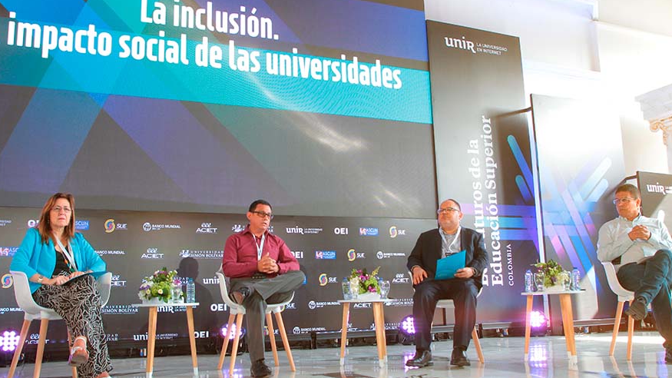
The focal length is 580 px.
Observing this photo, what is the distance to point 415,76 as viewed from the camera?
6596mm

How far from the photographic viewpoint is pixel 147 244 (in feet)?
17.0

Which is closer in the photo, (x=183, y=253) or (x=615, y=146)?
(x=183, y=253)

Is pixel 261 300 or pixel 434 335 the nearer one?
pixel 261 300

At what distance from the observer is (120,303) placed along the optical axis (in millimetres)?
4992

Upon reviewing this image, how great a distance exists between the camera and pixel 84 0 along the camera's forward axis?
5.33 m

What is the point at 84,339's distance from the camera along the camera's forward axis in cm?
303

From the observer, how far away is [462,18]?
24.3 ft

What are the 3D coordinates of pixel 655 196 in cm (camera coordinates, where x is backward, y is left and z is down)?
(-722, -395, 9)

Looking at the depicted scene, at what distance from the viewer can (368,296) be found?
383 cm

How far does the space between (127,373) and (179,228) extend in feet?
5.48

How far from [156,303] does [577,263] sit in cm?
514

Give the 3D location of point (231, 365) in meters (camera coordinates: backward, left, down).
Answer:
(-3.60, 0.65, 1.09)

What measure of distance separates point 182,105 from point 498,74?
12.5 ft

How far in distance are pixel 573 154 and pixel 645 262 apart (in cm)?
357

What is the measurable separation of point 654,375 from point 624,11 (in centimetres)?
727

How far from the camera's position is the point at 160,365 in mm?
4390

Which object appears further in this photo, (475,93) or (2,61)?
(475,93)

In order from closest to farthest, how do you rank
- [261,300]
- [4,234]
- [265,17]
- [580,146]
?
1. [261,300]
2. [4,234]
3. [265,17]
4. [580,146]

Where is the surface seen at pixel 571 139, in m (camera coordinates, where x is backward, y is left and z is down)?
(-7.11, -2.86, -0.60)

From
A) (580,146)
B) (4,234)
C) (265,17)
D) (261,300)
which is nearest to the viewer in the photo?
(261,300)

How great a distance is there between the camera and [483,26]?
7.53 metres

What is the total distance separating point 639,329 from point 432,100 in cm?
372
